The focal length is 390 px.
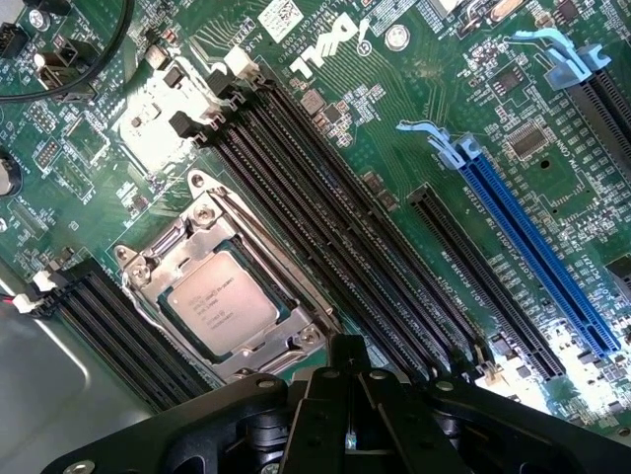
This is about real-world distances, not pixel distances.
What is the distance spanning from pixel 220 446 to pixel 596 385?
0.15m

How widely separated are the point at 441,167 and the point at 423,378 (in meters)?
0.09

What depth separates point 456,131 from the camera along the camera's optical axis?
13.8 cm

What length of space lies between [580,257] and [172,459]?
0.486 ft

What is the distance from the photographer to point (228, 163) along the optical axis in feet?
0.51

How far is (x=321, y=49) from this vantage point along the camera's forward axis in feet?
0.45

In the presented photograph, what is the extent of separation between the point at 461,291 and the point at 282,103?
10.2 cm

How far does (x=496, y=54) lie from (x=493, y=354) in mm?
115

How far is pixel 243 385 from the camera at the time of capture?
0.328ft

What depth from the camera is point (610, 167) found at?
131mm

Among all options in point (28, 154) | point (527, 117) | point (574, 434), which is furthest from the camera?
point (28, 154)

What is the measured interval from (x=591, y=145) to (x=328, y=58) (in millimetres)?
95

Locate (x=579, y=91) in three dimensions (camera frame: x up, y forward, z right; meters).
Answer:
(0.046, 0.118, 0.082)

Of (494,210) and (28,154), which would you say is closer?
(494,210)

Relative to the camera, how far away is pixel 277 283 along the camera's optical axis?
0.547 feet

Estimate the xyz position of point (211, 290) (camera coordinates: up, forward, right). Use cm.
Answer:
(-2.2, 17.2, -4.6)

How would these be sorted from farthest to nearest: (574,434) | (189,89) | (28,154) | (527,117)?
(28,154) > (189,89) > (527,117) > (574,434)

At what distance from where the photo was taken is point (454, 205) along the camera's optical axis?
14.6cm

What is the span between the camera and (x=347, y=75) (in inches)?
5.48

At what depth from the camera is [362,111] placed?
142 millimetres

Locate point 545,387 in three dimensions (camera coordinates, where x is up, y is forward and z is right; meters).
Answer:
(-0.062, 0.162, 0.097)

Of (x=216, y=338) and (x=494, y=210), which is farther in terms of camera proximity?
(x=216, y=338)

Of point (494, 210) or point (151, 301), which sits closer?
point (494, 210)
